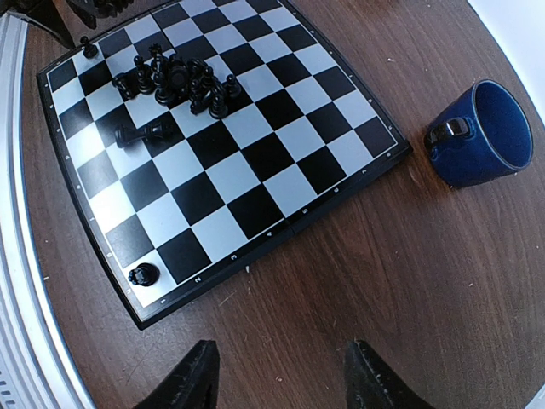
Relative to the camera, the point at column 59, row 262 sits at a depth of 0.20m.
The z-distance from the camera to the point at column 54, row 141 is 0.20m.
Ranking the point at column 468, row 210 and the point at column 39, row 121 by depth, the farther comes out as the point at column 468, row 210.
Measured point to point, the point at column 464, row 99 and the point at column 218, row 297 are 0.27m apart.
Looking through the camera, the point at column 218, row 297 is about 0.22m away.
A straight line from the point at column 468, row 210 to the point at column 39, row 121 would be 0.46m long.
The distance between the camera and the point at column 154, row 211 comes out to 0.21m.
